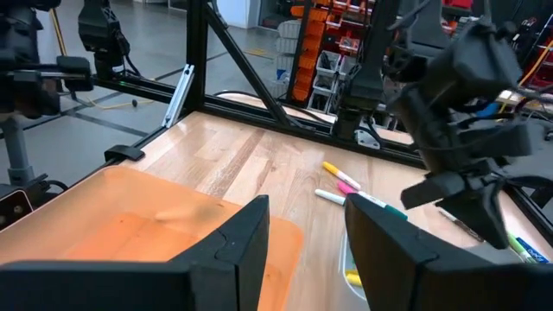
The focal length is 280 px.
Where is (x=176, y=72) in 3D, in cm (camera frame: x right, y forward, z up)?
(-115.2, 317.3, 95.6)

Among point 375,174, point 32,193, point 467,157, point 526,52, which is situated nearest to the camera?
point 467,157

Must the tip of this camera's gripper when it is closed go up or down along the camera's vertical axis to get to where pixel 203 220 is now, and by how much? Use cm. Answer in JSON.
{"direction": "down", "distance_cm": 6.8}

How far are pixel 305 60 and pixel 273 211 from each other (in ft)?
7.287

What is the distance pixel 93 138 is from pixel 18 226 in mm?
1940

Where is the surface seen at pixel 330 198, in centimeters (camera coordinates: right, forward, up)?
(8.8, 46.3, -6.9)

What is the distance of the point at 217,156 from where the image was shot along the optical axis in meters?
0.520

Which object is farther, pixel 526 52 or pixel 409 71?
pixel 526 52

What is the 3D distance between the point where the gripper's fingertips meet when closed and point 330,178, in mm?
423

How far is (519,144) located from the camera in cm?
27.1

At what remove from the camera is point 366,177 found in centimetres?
54.6

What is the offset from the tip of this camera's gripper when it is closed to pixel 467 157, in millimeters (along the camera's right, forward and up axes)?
(195, 192, 18)

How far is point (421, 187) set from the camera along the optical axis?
28.1cm

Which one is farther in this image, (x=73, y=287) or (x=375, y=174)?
(x=375, y=174)

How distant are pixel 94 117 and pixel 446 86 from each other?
254.3 cm

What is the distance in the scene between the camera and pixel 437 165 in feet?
1.060

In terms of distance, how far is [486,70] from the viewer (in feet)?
0.848

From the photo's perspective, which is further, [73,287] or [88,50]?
[88,50]

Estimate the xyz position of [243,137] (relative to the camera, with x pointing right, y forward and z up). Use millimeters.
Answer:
(-74, 599, 41)

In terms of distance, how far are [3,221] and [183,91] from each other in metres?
0.386

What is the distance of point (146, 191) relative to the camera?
0.408 m

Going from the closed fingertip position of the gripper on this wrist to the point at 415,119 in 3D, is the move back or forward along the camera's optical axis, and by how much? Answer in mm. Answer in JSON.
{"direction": "forward", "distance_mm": 220}

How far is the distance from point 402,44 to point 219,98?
1.518ft

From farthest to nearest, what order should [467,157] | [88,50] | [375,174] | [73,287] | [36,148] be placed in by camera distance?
[36,148] > [88,50] > [375,174] > [467,157] > [73,287]

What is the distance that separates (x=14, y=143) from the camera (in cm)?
71.5

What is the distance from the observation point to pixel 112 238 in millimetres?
329

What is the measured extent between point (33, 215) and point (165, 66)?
3263 millimetres
